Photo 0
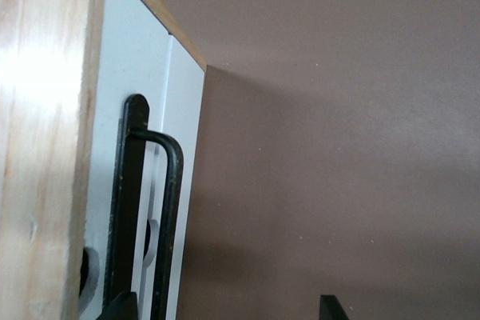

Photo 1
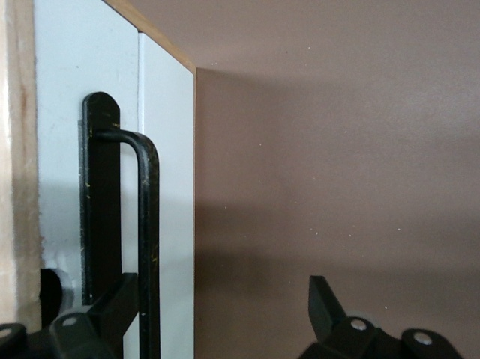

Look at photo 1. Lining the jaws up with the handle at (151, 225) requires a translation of 4 centimeters to the left and 4 centimeters up.
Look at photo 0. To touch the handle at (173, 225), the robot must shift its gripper 4 centimeters to the left, 4 centimeters up and 4 centimeters forward.
